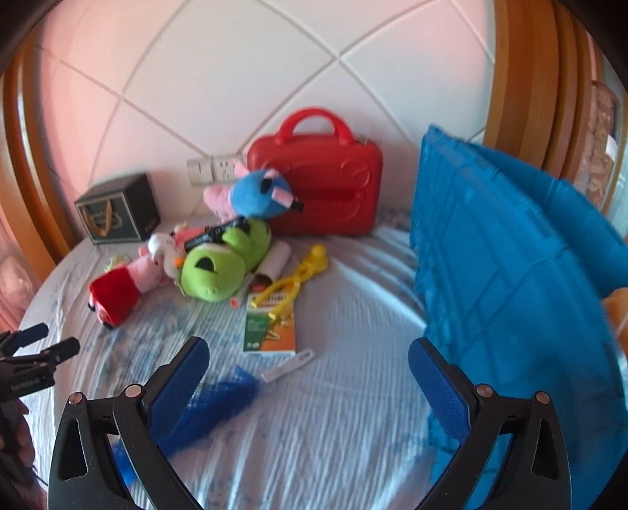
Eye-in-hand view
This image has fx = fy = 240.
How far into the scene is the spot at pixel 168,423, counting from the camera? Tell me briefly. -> About 6.2 cm from the camera.
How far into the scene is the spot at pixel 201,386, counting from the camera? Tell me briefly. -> About 31.4 cm from the camera.
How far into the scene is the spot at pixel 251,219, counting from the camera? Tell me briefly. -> About 42.6 cm from the camera.
